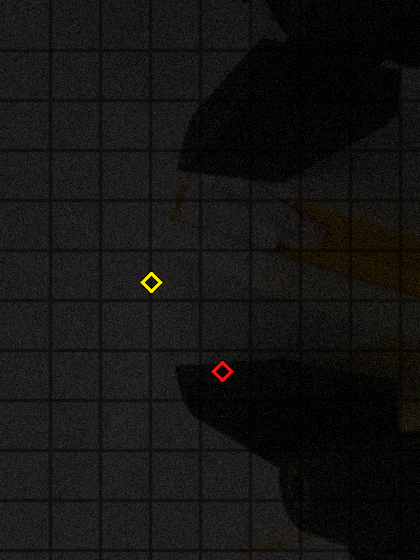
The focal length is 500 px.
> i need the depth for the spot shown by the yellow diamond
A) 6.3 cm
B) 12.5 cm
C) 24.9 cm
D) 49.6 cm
B
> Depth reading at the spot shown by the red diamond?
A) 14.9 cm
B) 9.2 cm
B
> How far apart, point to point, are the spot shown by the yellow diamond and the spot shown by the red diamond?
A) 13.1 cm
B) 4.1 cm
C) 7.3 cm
B
